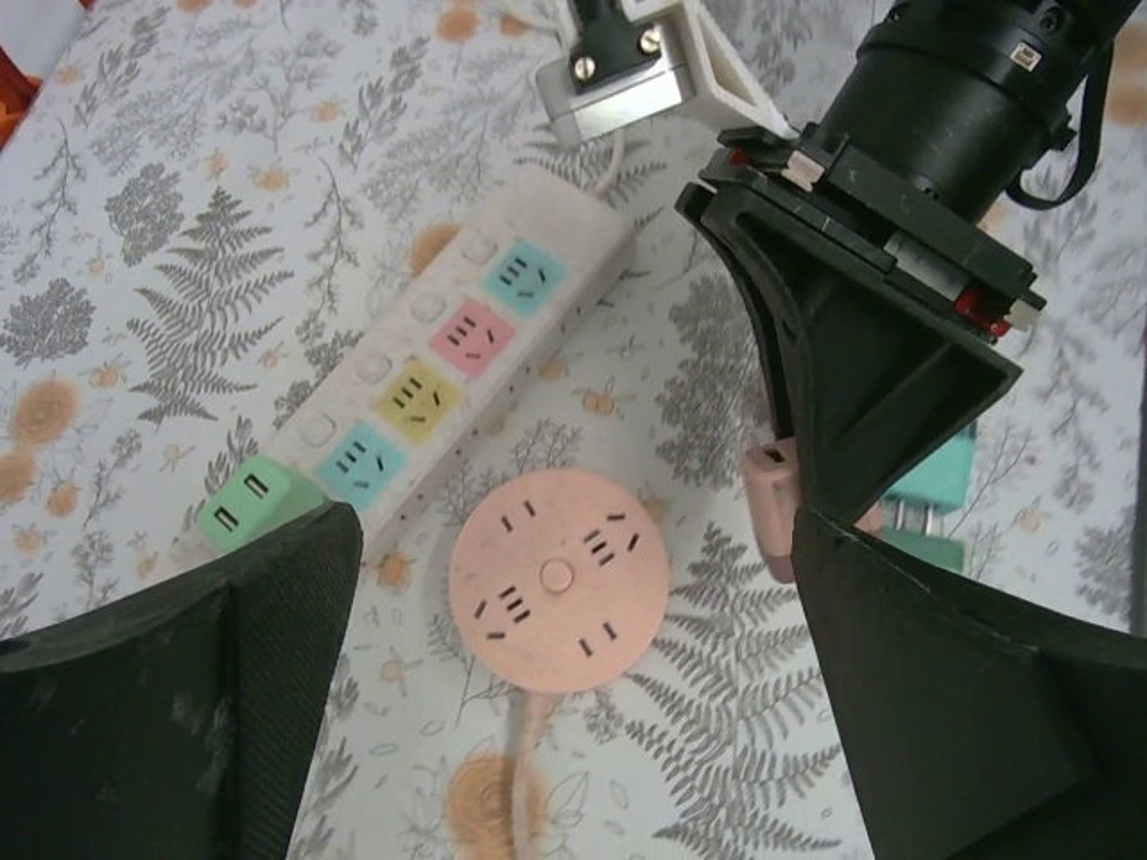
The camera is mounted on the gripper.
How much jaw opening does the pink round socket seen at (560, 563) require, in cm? 9.9 cm.
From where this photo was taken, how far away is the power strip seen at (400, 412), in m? 0.349 m.
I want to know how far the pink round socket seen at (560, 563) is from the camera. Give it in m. 0.317 m.
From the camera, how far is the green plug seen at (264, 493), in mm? 297 mm.
